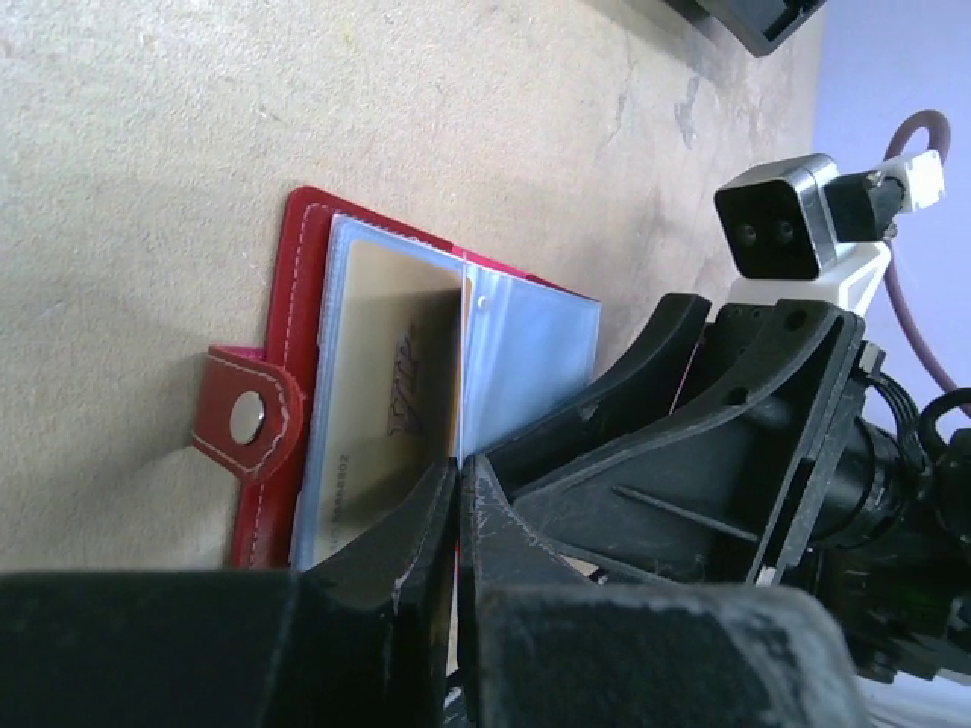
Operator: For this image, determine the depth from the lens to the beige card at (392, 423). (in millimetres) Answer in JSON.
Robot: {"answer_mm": 170}
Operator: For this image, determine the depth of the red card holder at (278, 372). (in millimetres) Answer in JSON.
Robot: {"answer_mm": 105}
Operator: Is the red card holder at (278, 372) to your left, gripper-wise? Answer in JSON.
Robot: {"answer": true}
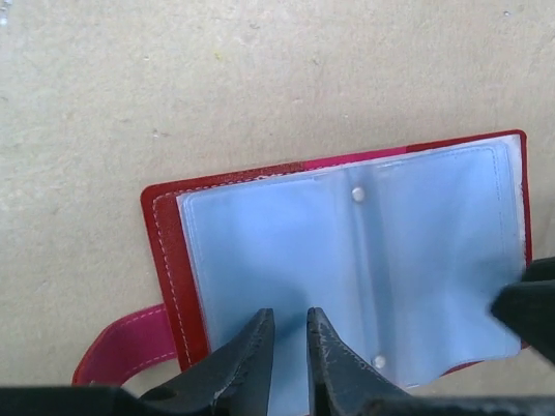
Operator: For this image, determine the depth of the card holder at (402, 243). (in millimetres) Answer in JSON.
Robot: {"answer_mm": 161}
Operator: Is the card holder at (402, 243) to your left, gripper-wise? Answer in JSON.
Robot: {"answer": false}
